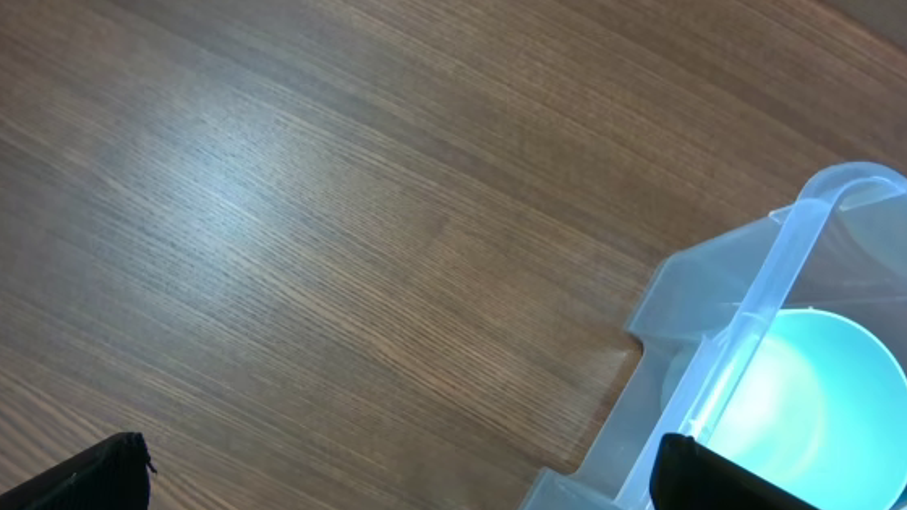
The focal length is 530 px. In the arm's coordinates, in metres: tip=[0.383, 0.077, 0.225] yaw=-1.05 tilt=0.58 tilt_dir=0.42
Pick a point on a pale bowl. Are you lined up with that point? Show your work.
Pale bowl: pixel (815, 403)
Spot straight below the gripper: (377, 371)
Error right in the image ≈ 0.269 m
Error up in the image ≈ -0.018 m
Image right, in the arm's axes = (cos(yaw), sin(yaw)) = (cos(-1.05), sin(-1.05)) = (0.498, -0.867)
Image up, in the arm's axes = (-sin(yaw), cos(yaw)) = (0.867, 0.498)
Move = error right × image right + error up × image up = 0.269 × (0.498, -0.867) + (-0.018) × (0.867, 0.498) = (0.118, -0.242) m
Goal = tip + move = (0.383, 0.077) + (0.118, -0.242) = (0.501, -0.165) m
Distance to move = √(0.118² + (-0.242)²) = 0.269 m
Lined up (within 0.02 m)? 0.269 ≥ 0.02, so no
